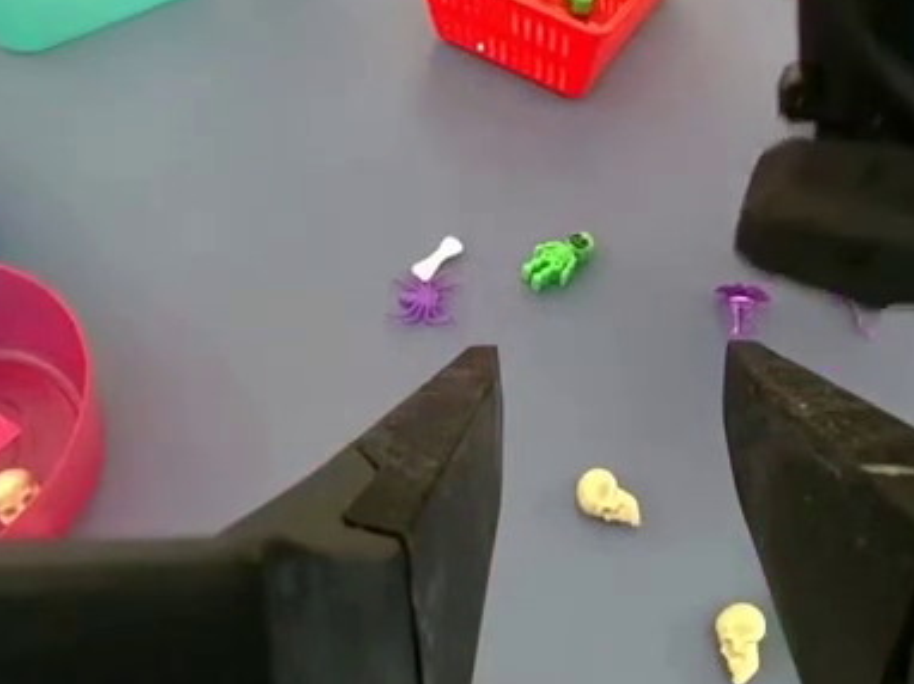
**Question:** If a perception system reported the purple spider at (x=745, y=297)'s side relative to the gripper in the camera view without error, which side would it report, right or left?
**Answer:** right

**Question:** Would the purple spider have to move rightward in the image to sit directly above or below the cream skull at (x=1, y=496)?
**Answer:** no

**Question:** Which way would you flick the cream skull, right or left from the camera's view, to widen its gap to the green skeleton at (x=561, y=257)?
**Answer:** left

